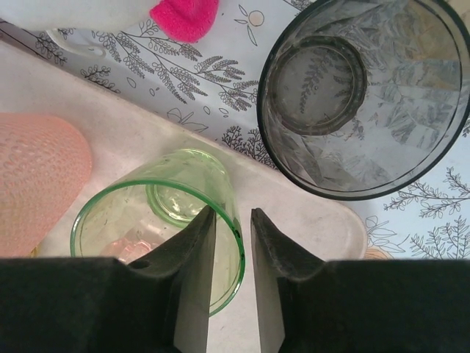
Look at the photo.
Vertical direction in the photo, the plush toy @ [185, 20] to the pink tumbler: down.
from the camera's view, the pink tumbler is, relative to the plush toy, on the left.
